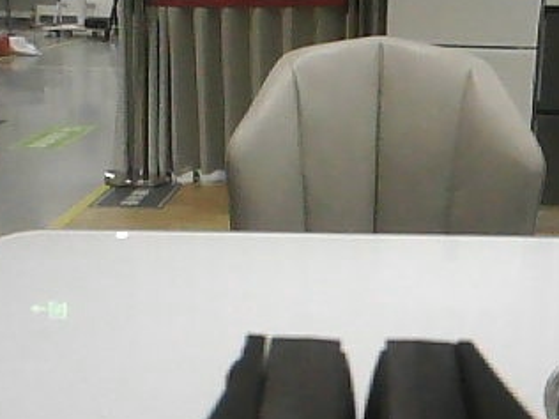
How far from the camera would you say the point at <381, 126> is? approximately 139.6 cm
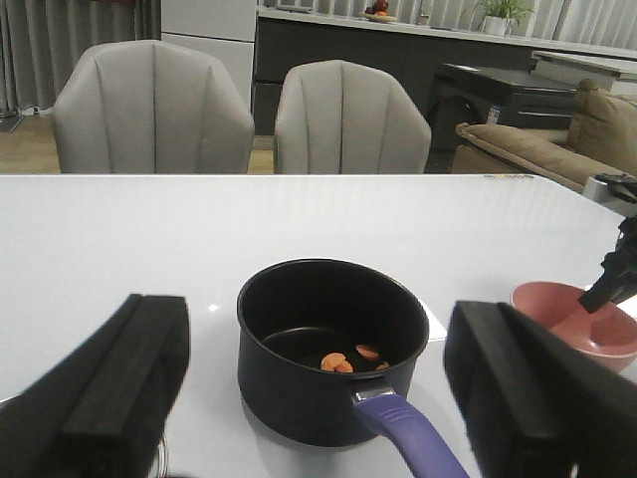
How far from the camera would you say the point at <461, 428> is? approximately 44.2 cm
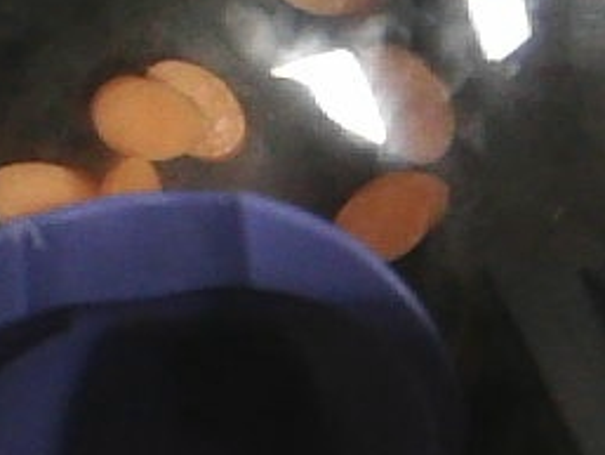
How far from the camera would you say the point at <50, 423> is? approximately 10.1 cm
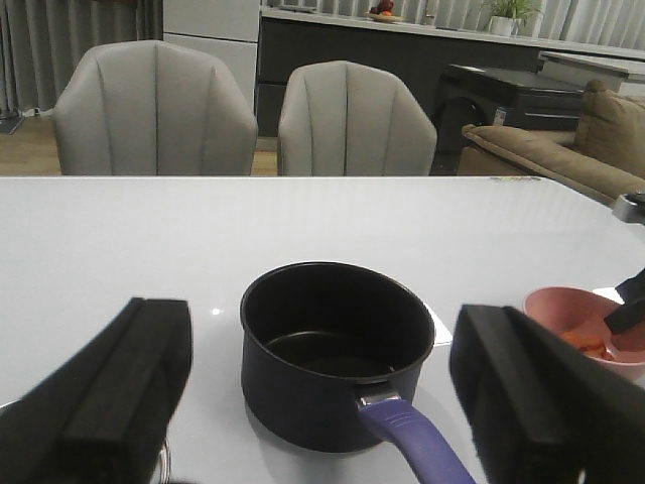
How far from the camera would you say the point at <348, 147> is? approximately 147.5 cm
